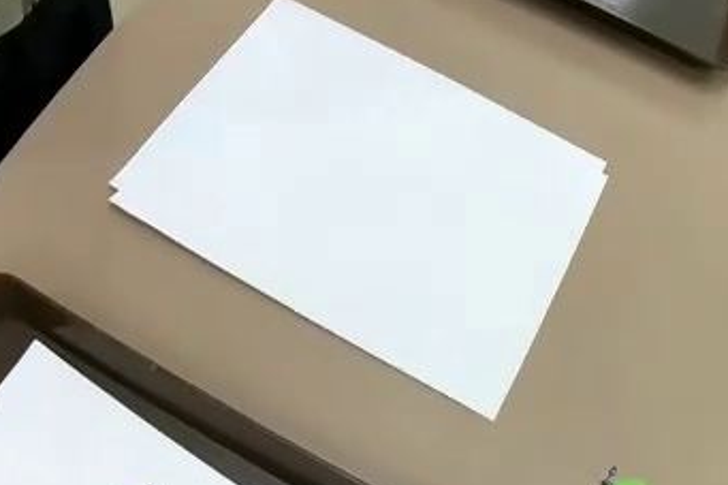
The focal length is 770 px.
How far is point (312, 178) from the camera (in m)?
0.54
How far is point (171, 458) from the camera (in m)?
0.44
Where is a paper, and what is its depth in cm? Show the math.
Pixel: (359, 186)
Edges: (189, 98), (554, 293)
Size in pixels = √((554 − 189)² + (293 − 98)²) = 414 px
True size ≈ 30.0 cm
Depth = focal length × true size ÷ size in pixels = 770 × 30.0 ÷ 414 = 55.8 cm
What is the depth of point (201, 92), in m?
0.56
